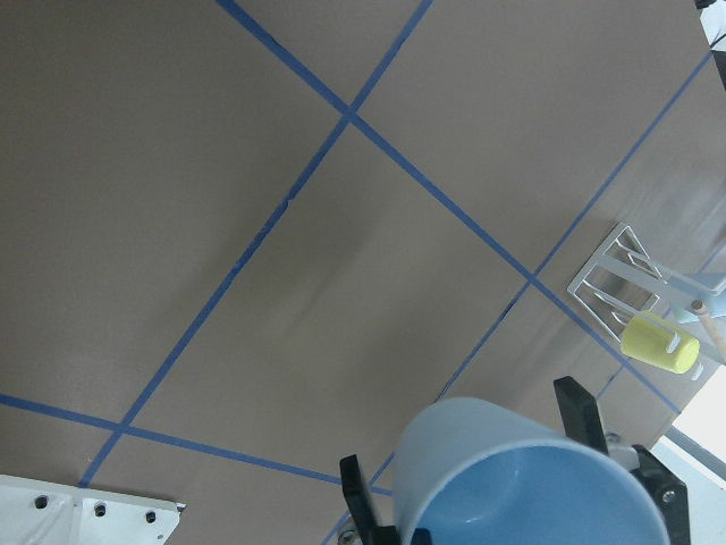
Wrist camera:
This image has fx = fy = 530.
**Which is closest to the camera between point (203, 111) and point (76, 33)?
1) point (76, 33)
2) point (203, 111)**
1)

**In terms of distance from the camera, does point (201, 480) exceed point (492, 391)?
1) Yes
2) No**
2)

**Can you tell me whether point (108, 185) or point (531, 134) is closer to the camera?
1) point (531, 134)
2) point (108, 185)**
2)

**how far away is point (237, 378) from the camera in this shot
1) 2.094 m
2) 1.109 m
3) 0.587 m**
3)

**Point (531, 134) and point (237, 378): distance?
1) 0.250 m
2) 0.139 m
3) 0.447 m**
3)

